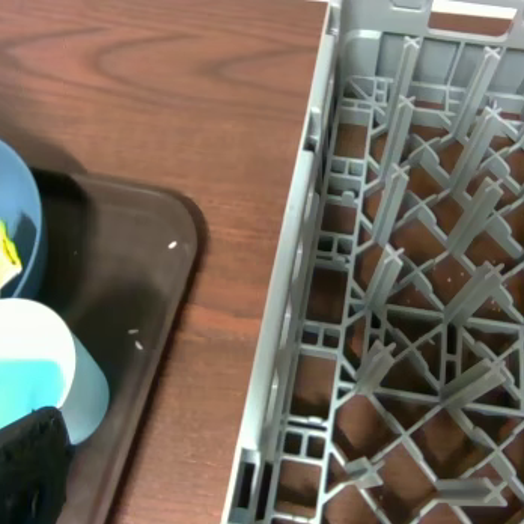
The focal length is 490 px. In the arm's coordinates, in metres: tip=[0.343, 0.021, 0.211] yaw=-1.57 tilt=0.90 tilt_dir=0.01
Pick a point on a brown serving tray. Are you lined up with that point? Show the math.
Brown serving tray: at (121, 228)
Spot straight below the gripper: (301, 494)
Offset right in the picture ≈ -0.136 m
Offset up in the picture ≈ 0.179 m
Picture right, in the arm's axes = (cos(yaw), sin(yaw)) = (cos(-1.57), sin(-1.57)) = (0.001, -1.000)
Picture up, in the arm's axes = (-sin(yaw), cos(yaw)) = (1.000, 0.001)
Move = offset right × picture right + offset up × picture up = -0.136 × (0.001, -1.000) + 0.179 × (1.000, 0.001) = (0.179, 0.136) m
Goal = tip + move = (0.343, 0.021) + (0.179, 0.136) = (0.522, 0.157) m
Distance to move = √(0.179² + 0.136²) = 0.225 m
Lined up (within 0.02 m)? 0.225 ≥ 0.02, so no
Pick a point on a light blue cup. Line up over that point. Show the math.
Light blue cup: at (8, 366)
Spot straight below the gripper: (301, 494)
Offset right in the picture ≈ -0.163 m
Offset up in the picture ≈ 0.061 m
Picture right, in the arm's axes = (cos(yaw), sin(yaw)) = (cos(-1.57), sin(-1.57)) = (0.001, -1.000)
Picture up, in the arm's axes = (-sin(yaw), cos(yaw)) = (1.000, 0.001)
Move = offset right × picture right + offset up × picture up = -0.163 × (0.001, -1.000) + 0.061 × (1.000, 0.001) = (0.061, 0.163) m
Goal = tip + move = (0.343, 0.021) + (0.061, 0.163) = (0.404, 0.184) m
Distance to move = √(0.061² + 0.163²) = 0.174 m
Already lined up (within 0.02 m)? 0.174 ≥ 0.02, so no
